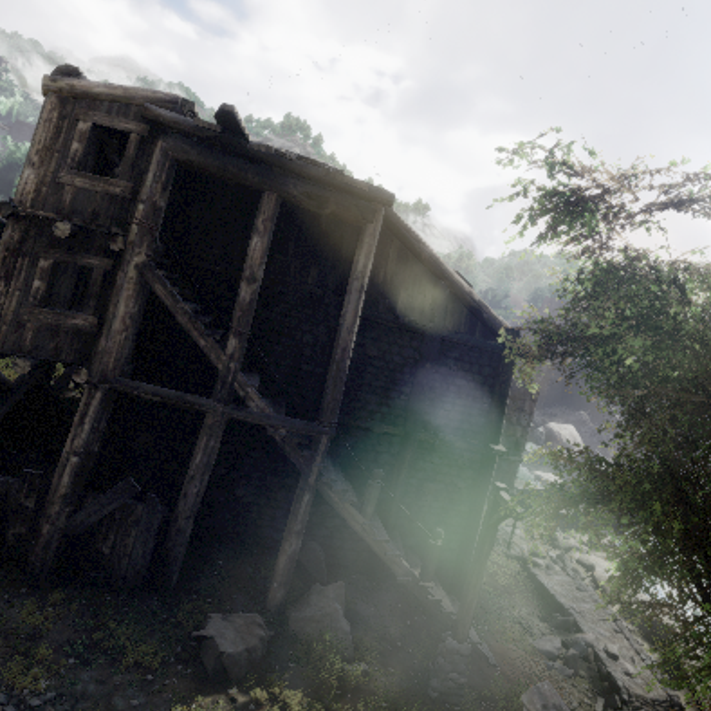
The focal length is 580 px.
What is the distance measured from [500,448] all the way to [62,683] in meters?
10.8

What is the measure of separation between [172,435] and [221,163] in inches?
266

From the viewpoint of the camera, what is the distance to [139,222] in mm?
12376

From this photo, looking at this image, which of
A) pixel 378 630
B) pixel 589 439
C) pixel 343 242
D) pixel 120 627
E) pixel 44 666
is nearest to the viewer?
pixel 44 666

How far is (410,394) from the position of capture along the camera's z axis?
15.8 metres

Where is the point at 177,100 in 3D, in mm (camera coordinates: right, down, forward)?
(-3551, -5252, 12423)

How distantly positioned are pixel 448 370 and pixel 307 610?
22.8ft

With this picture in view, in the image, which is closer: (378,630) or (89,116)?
(89,116)

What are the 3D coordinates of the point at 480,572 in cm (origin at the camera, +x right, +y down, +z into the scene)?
(281, 478, 1251)

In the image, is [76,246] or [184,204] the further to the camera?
[184,204]

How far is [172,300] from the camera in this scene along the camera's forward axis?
12735 millimetres

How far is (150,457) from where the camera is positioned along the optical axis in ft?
49.4

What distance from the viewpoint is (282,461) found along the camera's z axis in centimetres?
1552

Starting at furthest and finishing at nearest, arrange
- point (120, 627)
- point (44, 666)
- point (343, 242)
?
point (343, 242)
point (120, 627)
point (44, 666)

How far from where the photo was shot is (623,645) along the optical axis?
664 inches

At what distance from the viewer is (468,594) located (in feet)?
41.1

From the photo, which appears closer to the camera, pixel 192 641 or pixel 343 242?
pixel 192 641

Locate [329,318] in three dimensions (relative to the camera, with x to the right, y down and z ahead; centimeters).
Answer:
(-60, -98, 1541)

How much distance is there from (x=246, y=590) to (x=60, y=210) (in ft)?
29.8

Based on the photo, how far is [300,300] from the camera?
15246 millimetres

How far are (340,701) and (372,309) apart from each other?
8997 millimetres

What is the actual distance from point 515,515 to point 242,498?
7748 mm

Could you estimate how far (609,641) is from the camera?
16863mm
